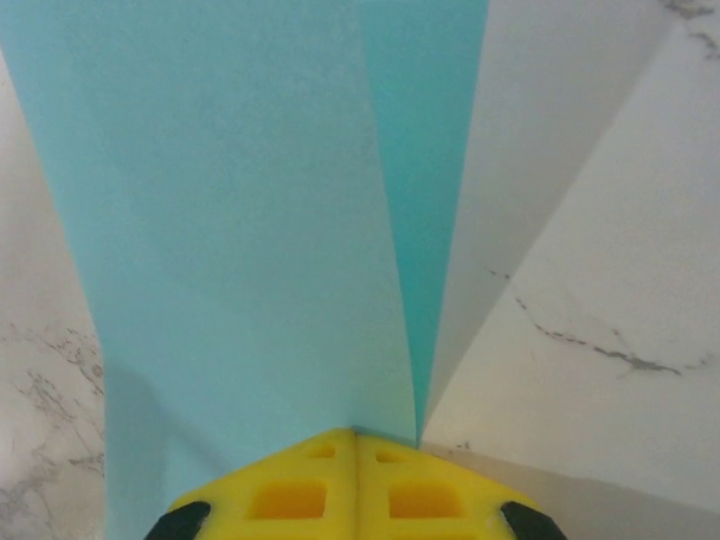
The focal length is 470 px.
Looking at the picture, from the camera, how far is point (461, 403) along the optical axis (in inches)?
2.64

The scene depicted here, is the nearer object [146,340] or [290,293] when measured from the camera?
[290,293]

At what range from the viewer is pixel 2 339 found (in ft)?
0.471

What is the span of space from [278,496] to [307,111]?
5.9 cm

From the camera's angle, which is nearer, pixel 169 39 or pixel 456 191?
pixel 456 191

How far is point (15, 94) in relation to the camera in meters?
0.121

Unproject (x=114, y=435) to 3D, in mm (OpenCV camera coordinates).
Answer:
(-63, 42, 117)

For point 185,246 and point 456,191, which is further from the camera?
point 185,246

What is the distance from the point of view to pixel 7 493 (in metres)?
0.156

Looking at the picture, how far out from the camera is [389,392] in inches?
2.84

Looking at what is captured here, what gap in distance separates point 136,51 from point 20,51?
0.159ft

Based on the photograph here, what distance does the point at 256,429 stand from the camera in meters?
0.089

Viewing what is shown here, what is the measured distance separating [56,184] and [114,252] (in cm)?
2.8

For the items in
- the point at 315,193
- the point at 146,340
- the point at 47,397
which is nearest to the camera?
the point at 315,193

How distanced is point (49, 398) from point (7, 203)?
0.187ft

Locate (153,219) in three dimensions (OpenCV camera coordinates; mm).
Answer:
(-43, -10, 96)

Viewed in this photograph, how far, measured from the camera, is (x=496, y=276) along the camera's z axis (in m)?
0.062

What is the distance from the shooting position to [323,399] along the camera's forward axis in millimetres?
79

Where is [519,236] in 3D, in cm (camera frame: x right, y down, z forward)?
(2.1, -0.4, 6.0)

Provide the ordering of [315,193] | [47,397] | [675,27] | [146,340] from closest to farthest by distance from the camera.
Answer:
1. [675,27]
2. [315,193]
3. [146,340]
4. [47,397]

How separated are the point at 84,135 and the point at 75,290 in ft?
0.129

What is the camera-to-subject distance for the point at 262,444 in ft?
0.293

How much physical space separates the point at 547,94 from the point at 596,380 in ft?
0.117
